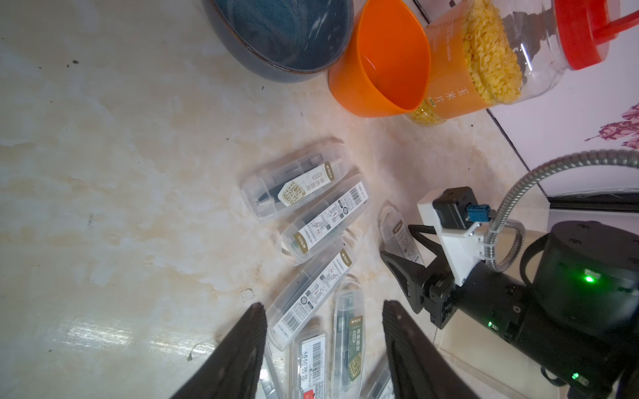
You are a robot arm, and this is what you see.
- Should the robot move its gripper left or right to get away from the blue bowl at (287, 39)?
- Right.
- left or right: which way does the blue bowl at (287, 39) go to reach the orange cup?
- Right.
- Hey, if I want the gripper to keep clear of the blue bowl at (287, 39), should it head down or up in the picture?
- Down.
